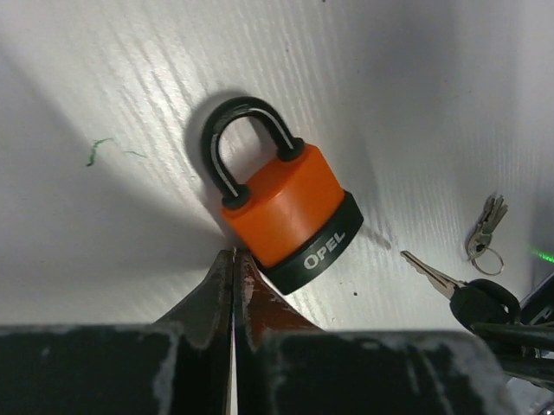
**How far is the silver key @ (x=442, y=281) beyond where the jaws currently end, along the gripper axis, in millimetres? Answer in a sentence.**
Projected onto the approach axis, the distance from the fingertips to the silver key @ (x=442, y=281) comes to 6 millimetres.

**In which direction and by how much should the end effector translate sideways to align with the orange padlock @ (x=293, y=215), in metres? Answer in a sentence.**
The sideways correction needed to align the end effector with the orange padlock @ (x=293, y=215) is 0.021 metres right.

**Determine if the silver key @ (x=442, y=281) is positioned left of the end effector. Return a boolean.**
False

